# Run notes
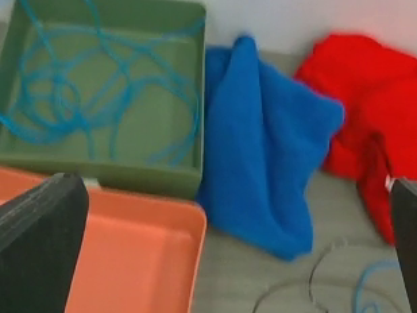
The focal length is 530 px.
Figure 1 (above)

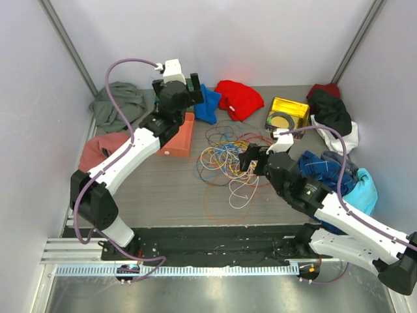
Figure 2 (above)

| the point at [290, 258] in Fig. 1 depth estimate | 0.457 meters |
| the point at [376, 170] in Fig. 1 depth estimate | 0.470 meters |
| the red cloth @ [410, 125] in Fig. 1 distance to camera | 0.488 meters |
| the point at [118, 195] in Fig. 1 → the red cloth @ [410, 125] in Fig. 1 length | 0.276 meters |
